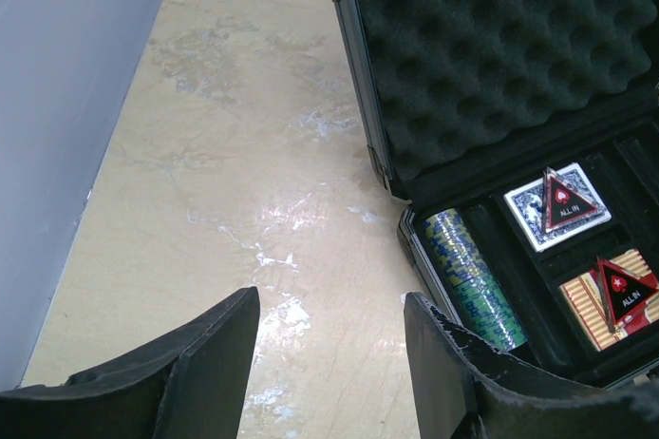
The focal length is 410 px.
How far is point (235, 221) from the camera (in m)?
0.42
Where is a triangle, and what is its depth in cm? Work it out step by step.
Position in the image: (566, 204)
Edges: (543, 200), (587, 200)
Apparent span = 587 - 543 = 44 px
Actual span ≈ 4.5 cm
Depth = focal length · actual span / apparent span = 410 · 4.5 / 44 = 41.9 cm
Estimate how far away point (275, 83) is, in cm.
47.1
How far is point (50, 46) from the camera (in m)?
0.38
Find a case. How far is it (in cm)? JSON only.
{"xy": [507, 85], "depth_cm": 37.5}
